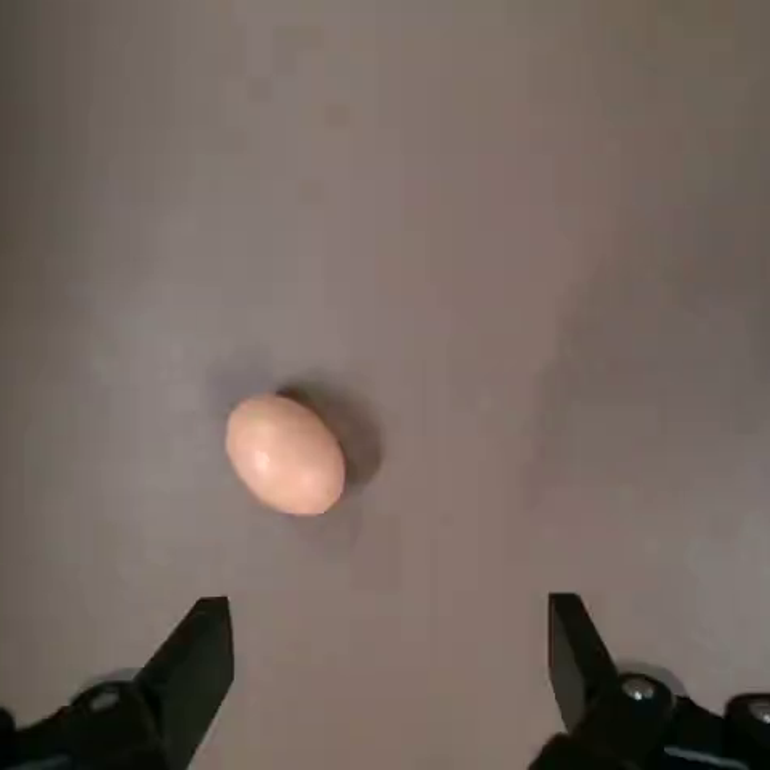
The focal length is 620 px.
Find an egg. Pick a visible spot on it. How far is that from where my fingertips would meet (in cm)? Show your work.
Where the fingertips would meet: at (394, 605), depth ~ 15.6 cm
Egg: at (286, 456), depth ~ 25.6 cm
Ahead = object depth - fingertip depth = 25.6 - 15.6 = 10.0 cm
Right of the fingertips ~ -5.0 cm
Down from the fingertips ~ -2.6 cm
Total distance = sqrt(ahead**2 + right**2 + down**2) = sqrt(10.0**2 + (-5.0)**2 + (-2.6)**2) = 11.5 cm
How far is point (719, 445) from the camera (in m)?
0.284
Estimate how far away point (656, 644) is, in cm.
30.1
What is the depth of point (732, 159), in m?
0.265
